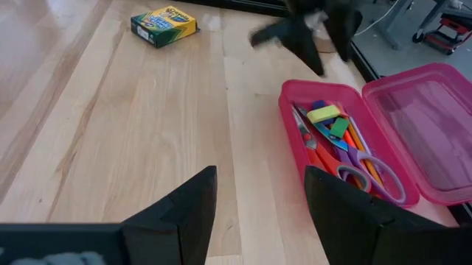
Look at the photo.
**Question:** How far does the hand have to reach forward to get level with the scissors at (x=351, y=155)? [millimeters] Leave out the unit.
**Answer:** 205

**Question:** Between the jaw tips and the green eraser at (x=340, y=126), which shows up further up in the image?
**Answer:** the green eraser at (x=340, y=126)

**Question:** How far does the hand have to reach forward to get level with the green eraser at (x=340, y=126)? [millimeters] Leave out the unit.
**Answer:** 250

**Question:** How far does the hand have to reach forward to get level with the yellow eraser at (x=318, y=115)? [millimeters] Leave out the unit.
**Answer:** 262

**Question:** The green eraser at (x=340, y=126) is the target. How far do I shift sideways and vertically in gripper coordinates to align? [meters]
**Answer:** right: 0.147, down: 0.060

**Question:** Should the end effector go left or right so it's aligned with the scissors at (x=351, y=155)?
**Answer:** right

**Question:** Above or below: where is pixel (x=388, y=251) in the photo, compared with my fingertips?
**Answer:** below

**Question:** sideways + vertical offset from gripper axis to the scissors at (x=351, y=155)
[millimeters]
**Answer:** right: 149, down: 88

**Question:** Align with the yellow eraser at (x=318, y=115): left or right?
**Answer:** right

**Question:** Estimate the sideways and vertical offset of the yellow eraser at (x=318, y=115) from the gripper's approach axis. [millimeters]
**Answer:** right: 116, down: 46

